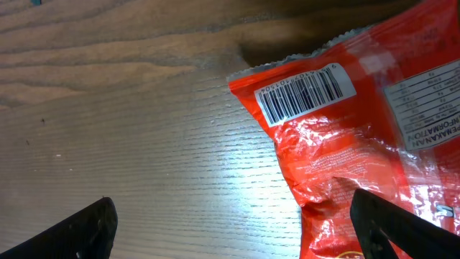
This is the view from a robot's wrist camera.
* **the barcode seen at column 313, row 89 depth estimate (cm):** 11
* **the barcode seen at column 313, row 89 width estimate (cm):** 2
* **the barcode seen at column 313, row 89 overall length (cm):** 4
